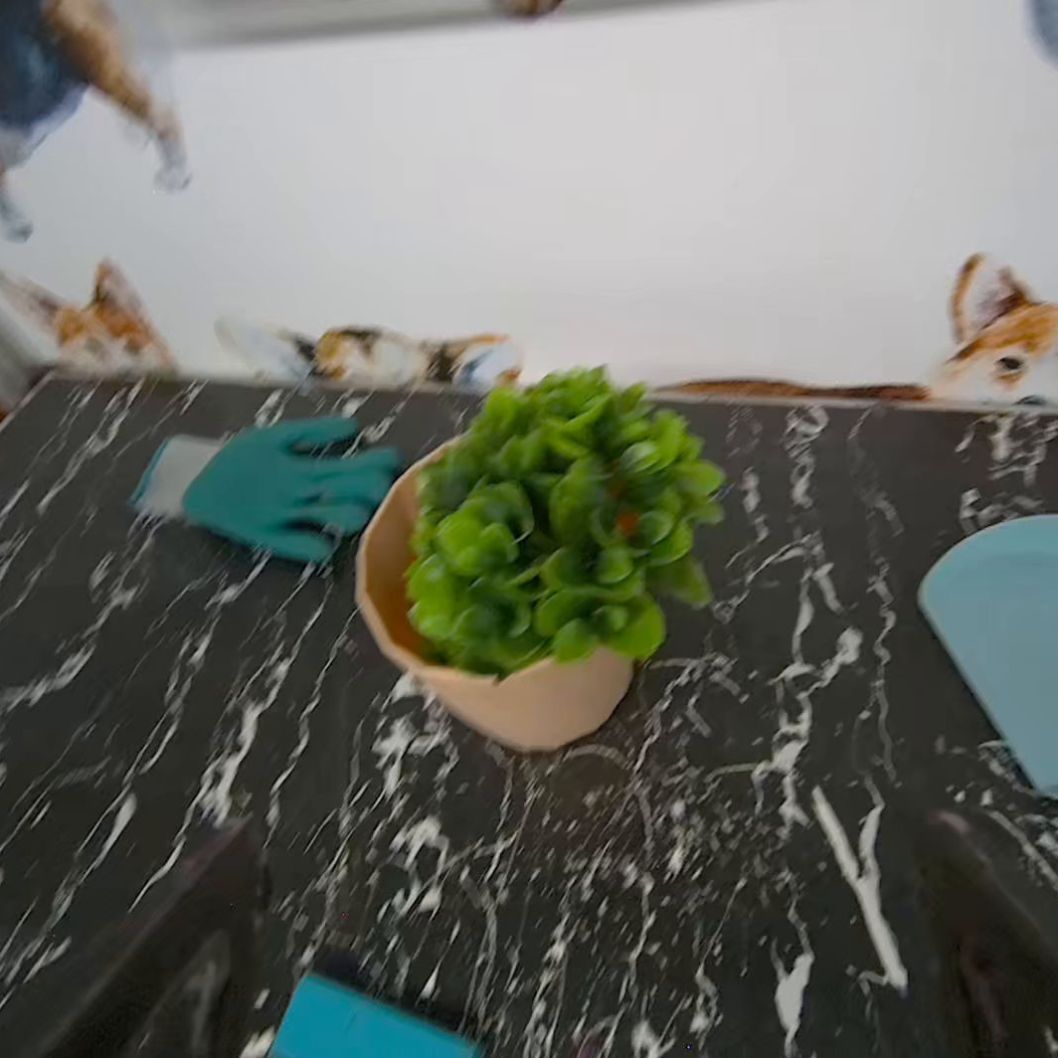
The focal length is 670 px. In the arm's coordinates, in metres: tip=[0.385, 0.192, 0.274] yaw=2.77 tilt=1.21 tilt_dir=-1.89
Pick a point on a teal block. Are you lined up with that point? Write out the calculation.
Teal block: at (364, 1022)
Where the gripper would land if lowered straight down: (688, 1042)
Gap right in the image ≈ -0.143 m
Gap up in the image ≈ 0.006 m
Image right, in the arm's axes = (cos(yaw), sin(yaw)) = (cos(2.77), sin(2.77)) = (-0.932, 0.363)
Image up, in the arm's axes = (-sin(yaw), cos(yaw)) = (-0.363, -0.932)
Move = gap right × image right + gap up × image up = -0.143 × (-0.932, 0.363) + 0.006 × (-0.363, -0.932) = (0.131, -0.058) m
Goal = tip + move = (0.385, 0.192) + (0.131, -0.058) = (0.516, 0.134) m
Distance to move = √(0.131² + (-0.058)²) = 0.143 m
Lined up (within 0.02 m)? 0.143 ≥ 0.02, so no
